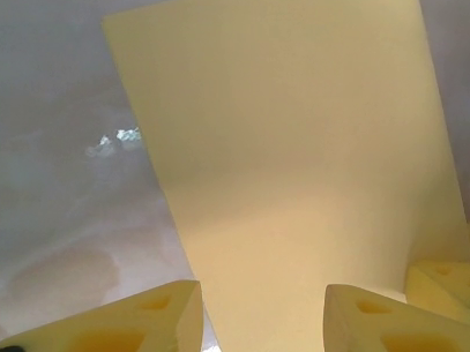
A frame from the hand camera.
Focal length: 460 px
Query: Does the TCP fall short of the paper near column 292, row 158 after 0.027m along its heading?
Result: yes
